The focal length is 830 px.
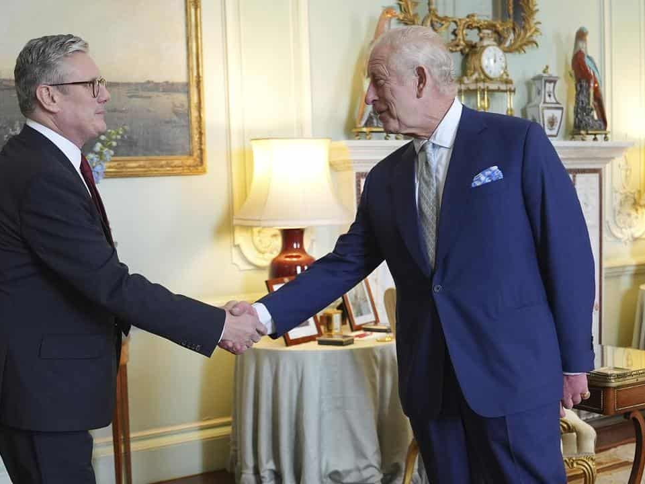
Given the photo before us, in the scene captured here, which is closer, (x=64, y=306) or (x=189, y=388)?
(x=64, y=306)

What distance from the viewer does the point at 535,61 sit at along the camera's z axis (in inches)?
219

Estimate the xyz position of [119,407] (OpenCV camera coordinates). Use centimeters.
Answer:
(-96, 78, 391)

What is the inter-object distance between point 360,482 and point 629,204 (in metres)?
3.30

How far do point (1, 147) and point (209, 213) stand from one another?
1.12m

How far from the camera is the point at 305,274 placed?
2.85 m

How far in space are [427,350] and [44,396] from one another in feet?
3.42

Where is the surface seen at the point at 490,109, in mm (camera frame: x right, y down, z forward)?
(1090, -859, 5419)

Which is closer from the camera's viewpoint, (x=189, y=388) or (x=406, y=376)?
(x=406, y=376)

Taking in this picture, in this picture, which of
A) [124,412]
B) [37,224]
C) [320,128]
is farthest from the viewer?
[320,128]

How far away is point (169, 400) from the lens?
446cm

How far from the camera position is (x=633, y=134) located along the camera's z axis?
20.0 ft

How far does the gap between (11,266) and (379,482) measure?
232cm

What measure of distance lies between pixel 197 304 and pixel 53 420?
21.5 inches

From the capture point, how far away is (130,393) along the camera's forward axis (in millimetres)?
4345

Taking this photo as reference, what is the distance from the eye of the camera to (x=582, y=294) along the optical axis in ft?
7.44

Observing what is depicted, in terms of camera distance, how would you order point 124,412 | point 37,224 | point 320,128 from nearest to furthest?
point 37,224, point 124,412, point 320,128

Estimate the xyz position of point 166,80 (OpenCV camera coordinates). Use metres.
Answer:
(-0.81, -0.85, 4.31)

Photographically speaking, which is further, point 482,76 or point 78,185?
point 482,76

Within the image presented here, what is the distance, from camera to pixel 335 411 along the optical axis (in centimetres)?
385

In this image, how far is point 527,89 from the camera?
18.2 feet

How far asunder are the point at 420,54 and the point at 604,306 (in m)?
4.00

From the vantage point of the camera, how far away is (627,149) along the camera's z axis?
6028 mm
